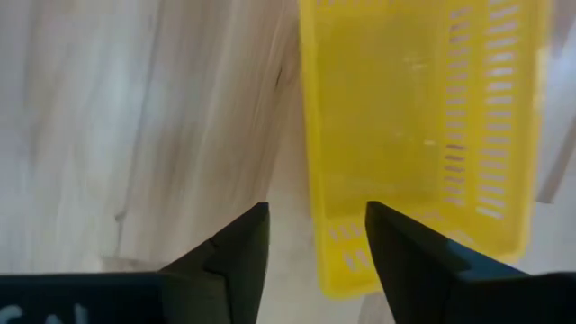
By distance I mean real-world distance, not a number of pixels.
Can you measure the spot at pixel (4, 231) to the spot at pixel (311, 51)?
Approximately 19.0 cm
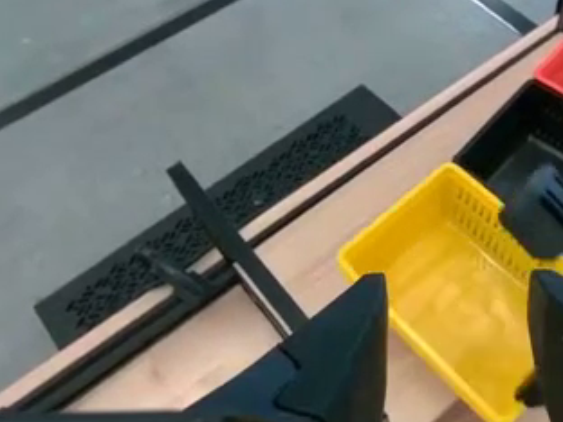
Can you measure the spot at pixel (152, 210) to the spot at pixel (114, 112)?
Approximately 39.7 cm
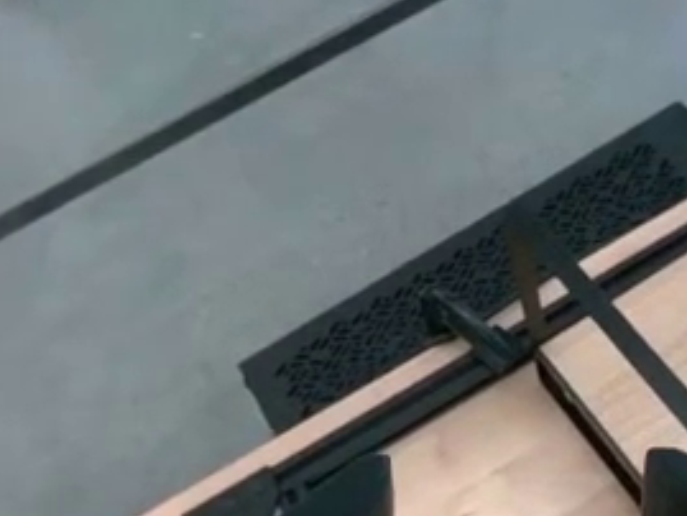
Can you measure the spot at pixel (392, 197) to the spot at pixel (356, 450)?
Approximately 127.1 cm
